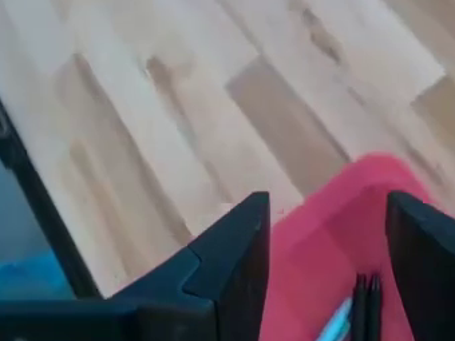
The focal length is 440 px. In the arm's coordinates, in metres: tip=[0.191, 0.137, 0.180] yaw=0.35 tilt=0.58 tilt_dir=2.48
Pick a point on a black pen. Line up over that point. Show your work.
Black pen: pixel (374, 296)
Spot straight below the gripper: (403, 195)
Offset right in the picture ≈ -0.020 m
Offset up in the picture ≈ -0.065 m
Picture right, in the arm's axes = (cos(yaw), sin(yaw)) = (cos(0.35), sin(0.35)) = (0.939, 0.343)
Picture up, in the arm's axes = (-sin(yaw), cos(yaw)) = (-0.343, 0.939)
Move = offset right × picture right + offset up × picture up = -0.020 × (0.939, 0.343) + (-0.065) × (-0.343, 0.939) = (0.004, -0.068) m
Goal = tip + move = (0.191, 0.137) + (0.004, -0.068) = (0.195, 0.069) m
Distance to move = √(0.004² + (-0.068)²) = 0.068 m
Already lined up (within 0.02 m)? 0.068 ≥ 0.02, so no
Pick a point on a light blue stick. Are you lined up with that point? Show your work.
Light blue stick: pixel (339, 321)
Spot straight below the gripper: (403, 195)
Offset right in the picture ≈ -0.043 m
Offset up in the picture ≈ -0.083 m
Picture right, in the arm's axes = (cos(yaw), sin(yaw)) = (cos(0.35), sin(0.35)) = (0.939, 0.343)
Picture up, in the arm's axes = (-sin(yaw), cos(yaw)) = (-0.343, 0.939)
Move = offset right × picture right + offset up × picture up = -0.043 × (0.939, 0.343) + (-0.083) × (-0.343, 0.939) = (-0.012, -0.093) m
Goal = tip + move = (0.191, 0.137) + (-0.012, -0.093) = (0.179, 0.044) m
Distance to move = √((-0.012)² + (-0.093)²) = 0.094 m
Lined up (within 0.02 m)? 0.094 ≥ 0.02, so no
